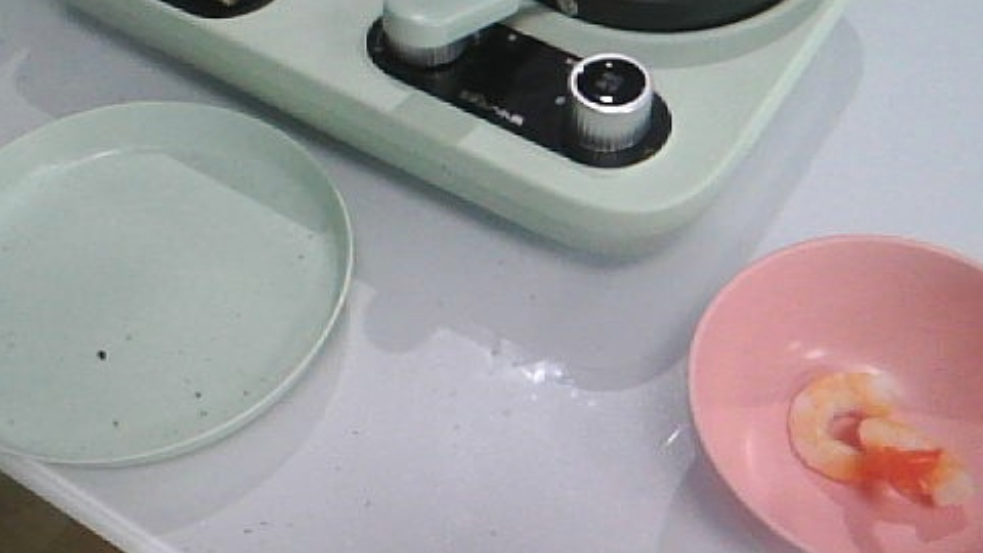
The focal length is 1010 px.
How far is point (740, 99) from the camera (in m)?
0.40
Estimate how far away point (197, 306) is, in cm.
42.3
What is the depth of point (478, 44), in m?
0.42
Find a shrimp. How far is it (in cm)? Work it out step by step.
Pixel: (840, 400)
Endpoints: (815, 469), (857, 371)
Apparent size = sqrt((857 - 815)^2 + (469 - 371)^2) = 107 px
Physical size ≈ 4.1 cm
Distance from the camera = focal length * physical size / apparent size = 1010 * 4.1 / 107 = 38.7 cm
